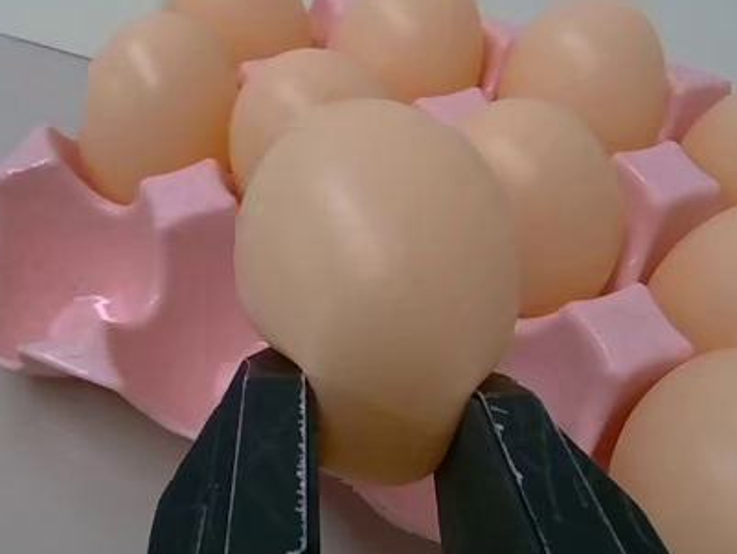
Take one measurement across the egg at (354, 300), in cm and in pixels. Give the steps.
Actual size ~ 3.4 cm
Edges: (270, 342), (510, 223)
Apparent size = sqrt((510 - 270)**2 + (342 - 223)**2) = 268 px
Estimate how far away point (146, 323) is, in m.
0.15
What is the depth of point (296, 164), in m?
0.09
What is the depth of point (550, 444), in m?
0.08
